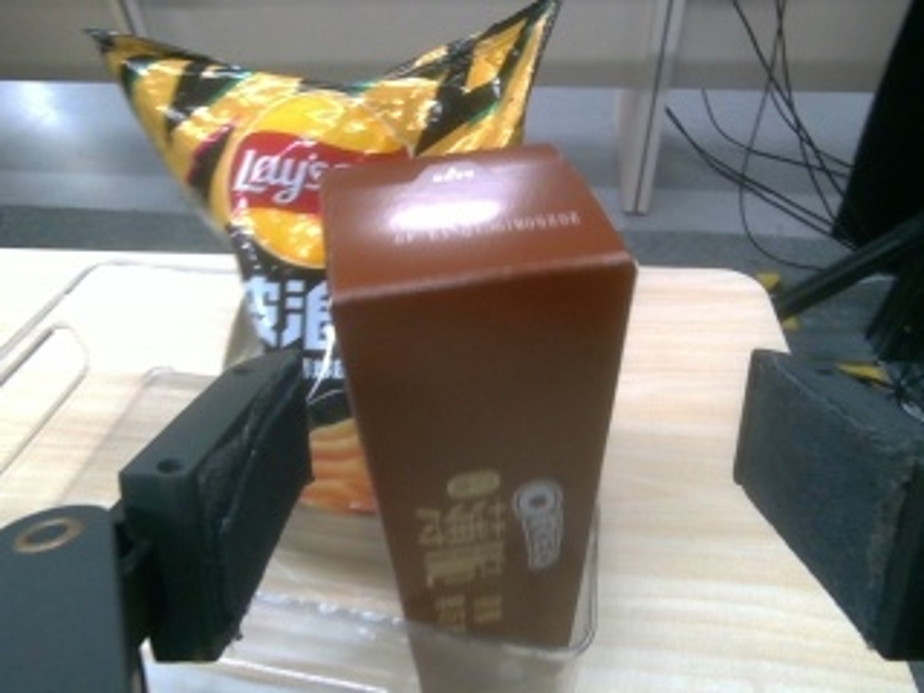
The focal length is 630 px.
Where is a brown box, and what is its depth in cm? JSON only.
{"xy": [483, 267], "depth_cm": 10.6}
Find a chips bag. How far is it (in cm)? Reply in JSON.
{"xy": [249, 128], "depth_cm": 20.1}
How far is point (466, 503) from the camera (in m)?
0.144
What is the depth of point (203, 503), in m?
0.067
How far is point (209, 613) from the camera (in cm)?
6.9
